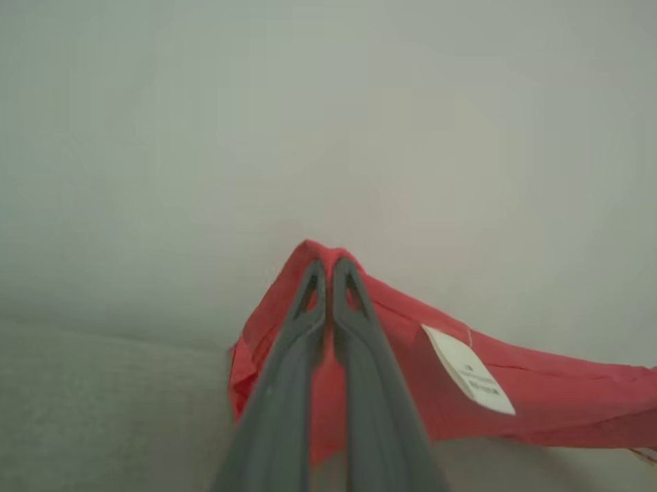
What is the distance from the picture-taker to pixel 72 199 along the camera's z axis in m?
0.284

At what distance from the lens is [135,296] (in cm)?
34.3

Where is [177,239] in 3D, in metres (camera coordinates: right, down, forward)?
(-0.149, -0.006, 0.327)

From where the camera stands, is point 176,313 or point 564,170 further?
point 564,170

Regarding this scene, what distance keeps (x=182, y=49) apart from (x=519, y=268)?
0.511 meters

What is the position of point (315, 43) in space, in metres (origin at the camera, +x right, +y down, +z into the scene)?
(-0.011, -0.169, 0.283)

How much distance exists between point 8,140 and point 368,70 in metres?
0.300

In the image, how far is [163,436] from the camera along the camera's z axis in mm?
165

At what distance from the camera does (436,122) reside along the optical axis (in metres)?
0.349

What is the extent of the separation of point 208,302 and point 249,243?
8.6 centimetres

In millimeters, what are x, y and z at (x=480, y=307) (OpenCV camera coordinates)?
(235, 96, 516)

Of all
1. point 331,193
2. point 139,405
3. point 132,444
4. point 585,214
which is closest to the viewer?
point 132,444

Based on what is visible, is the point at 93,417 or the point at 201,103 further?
the point at 201,103

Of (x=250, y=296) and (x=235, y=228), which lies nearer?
(x=235, y=228)

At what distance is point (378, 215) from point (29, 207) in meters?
0.330

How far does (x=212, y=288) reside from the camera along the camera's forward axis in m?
0.364

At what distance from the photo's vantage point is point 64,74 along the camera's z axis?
9.59 inches

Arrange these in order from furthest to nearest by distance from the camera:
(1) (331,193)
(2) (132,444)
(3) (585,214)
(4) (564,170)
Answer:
(3) (585,214), (4) (564,170), (1) (331,193), (2) (132,444)

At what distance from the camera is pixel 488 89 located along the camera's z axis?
0.348 metres

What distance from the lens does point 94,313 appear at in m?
0.338

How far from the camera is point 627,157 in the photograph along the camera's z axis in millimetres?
460

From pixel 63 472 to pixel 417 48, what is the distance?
0.380 meters

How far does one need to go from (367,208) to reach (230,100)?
174mm
